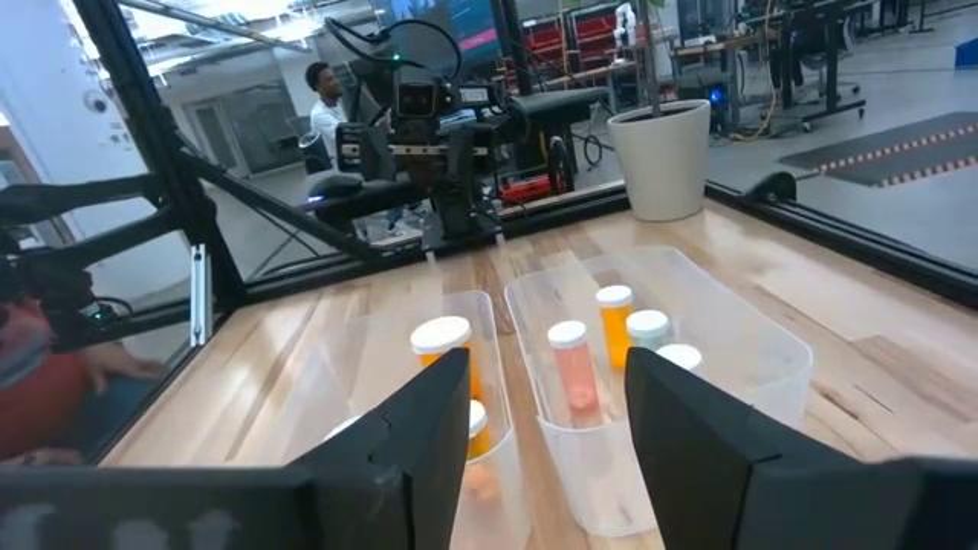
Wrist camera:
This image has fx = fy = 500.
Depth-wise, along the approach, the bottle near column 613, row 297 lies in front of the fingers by 25.6 centimetres.
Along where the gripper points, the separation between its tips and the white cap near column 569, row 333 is 22.2 centimetres.
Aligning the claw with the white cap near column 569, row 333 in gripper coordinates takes 4.5 centimetres to the right and 10.6 centimetres down.
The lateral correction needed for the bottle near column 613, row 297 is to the right.
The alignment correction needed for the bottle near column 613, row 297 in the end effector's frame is 8.3 centimetres to the right and 9.2 centimetres down.
